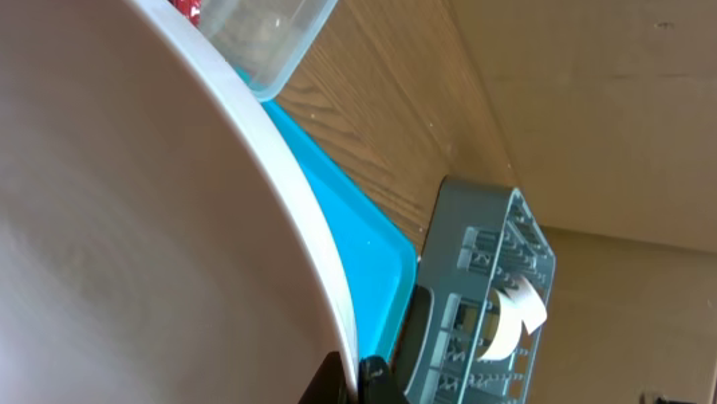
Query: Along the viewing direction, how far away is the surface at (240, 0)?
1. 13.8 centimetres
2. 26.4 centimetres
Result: 2.
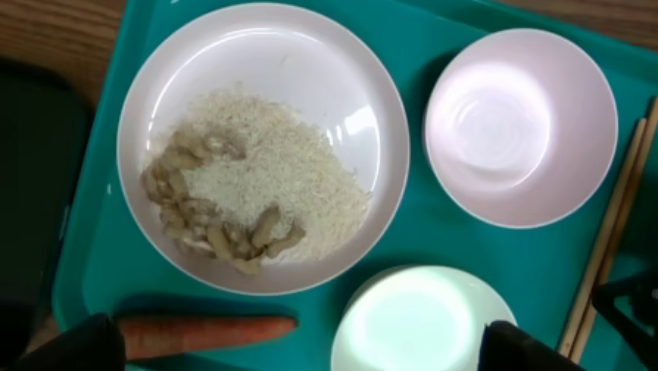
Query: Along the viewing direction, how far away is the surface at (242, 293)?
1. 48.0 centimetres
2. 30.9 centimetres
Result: 2.
